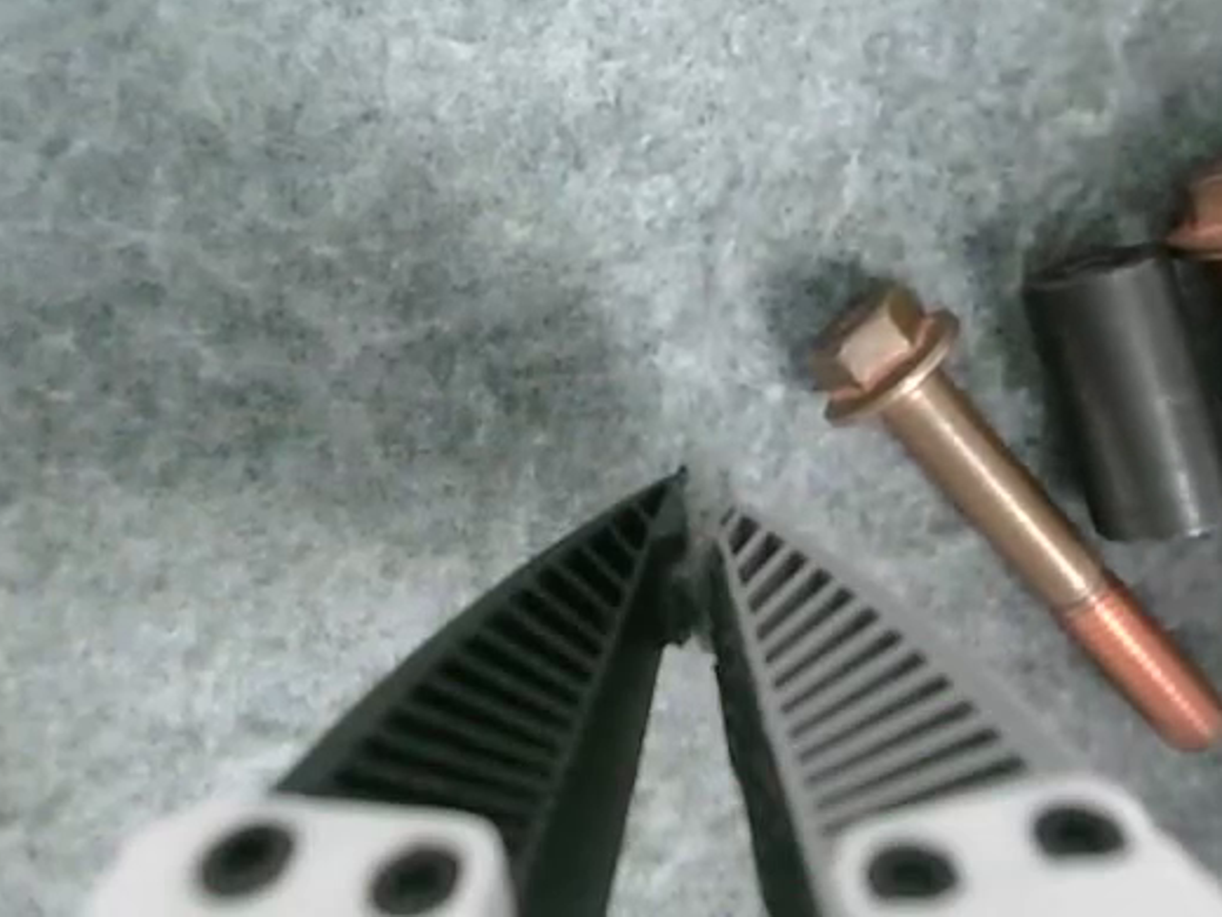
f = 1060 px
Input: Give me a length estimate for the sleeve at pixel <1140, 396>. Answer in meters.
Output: 0.036
